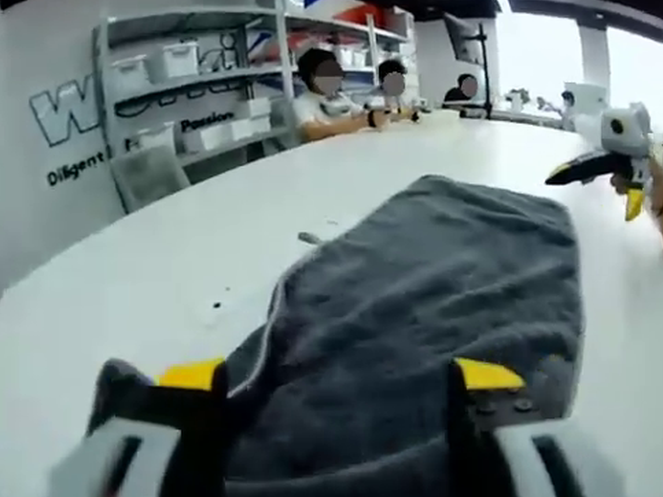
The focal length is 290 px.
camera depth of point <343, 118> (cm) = 141.1
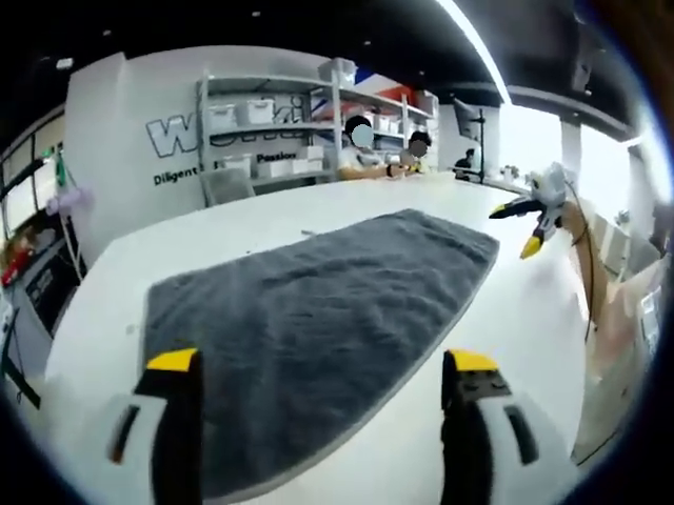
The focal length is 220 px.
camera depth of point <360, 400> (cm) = 14.9
